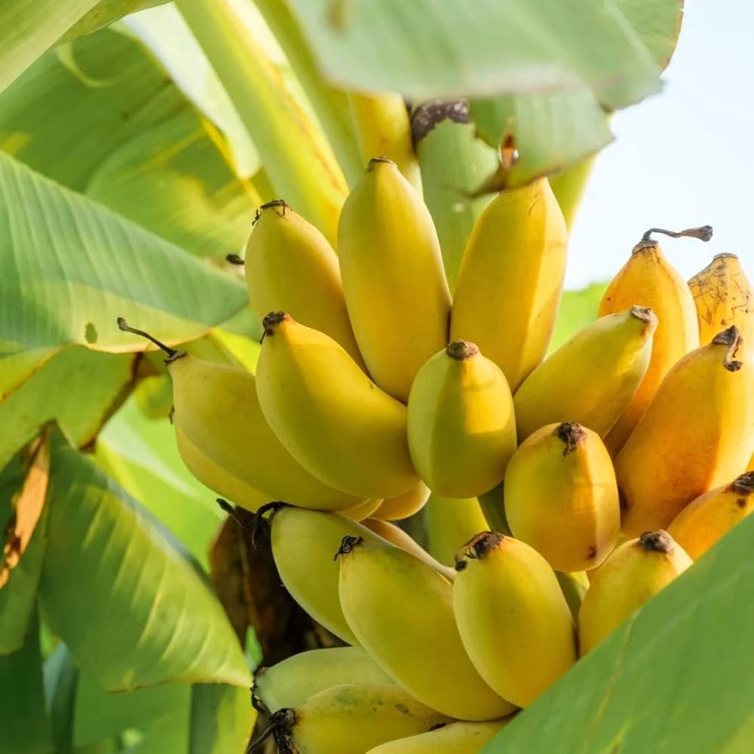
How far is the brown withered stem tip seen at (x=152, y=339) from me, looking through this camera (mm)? approximately 506 mm
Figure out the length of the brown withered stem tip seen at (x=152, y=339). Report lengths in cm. approximately 2.5 cm
